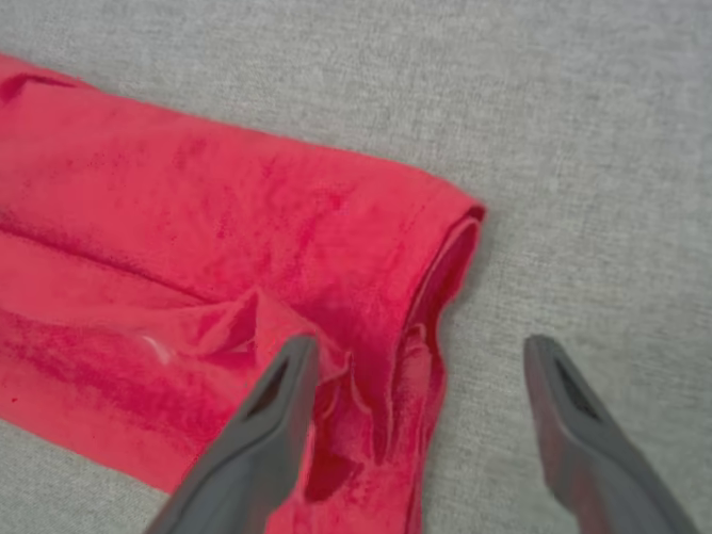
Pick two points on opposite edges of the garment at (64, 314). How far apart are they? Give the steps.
Actual size ≈ 12.5 cm
Edge pixels: (31, 432), (126, 98)
Apparent size = √((126 − 31)² + (432 − 98)²) = 347 px
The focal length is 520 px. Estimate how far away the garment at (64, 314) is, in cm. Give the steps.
Depth = focal length × actual size ÷ apparent size = 520 × 12.5 ÷ 347 = 18.7 cm
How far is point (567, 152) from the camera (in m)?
0.150
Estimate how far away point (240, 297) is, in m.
0.156
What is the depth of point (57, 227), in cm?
18.3
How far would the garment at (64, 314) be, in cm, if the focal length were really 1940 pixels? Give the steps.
Depth = focal length × actual size ÷ apparent size = 1940 × 12.5 ÷ 347 = 69.9 cm
